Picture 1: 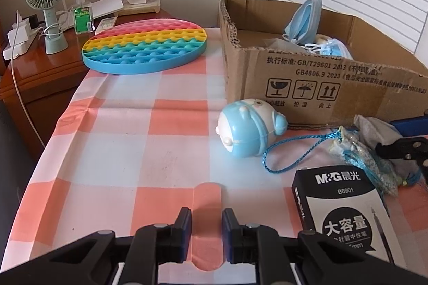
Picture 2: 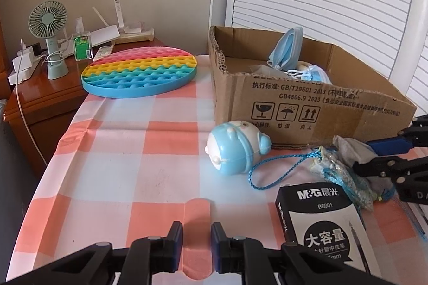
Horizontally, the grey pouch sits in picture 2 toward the right.
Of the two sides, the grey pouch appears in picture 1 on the right.
